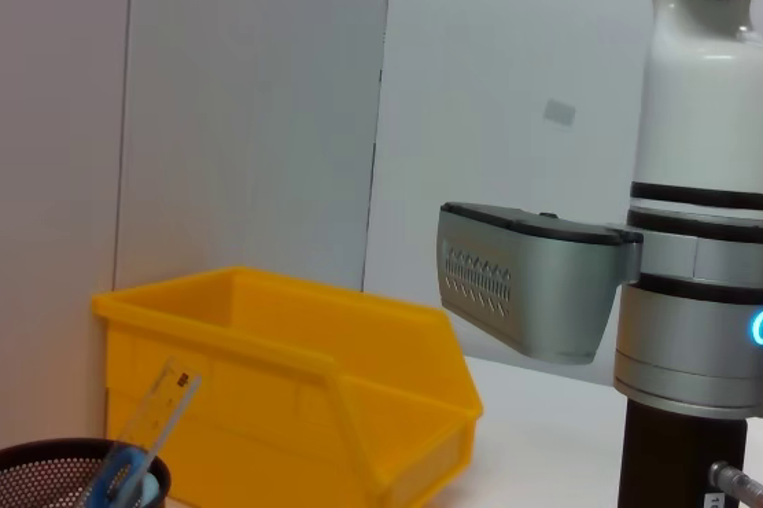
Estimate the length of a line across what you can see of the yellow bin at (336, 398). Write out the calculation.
Actual span ≈ 23.3 cm
Edges: (107, 387), (474, 387)
Span in the image = 474 - 107 = 367 px
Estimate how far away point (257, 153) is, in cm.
68.0
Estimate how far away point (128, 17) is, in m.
0.53
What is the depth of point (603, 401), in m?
0.76
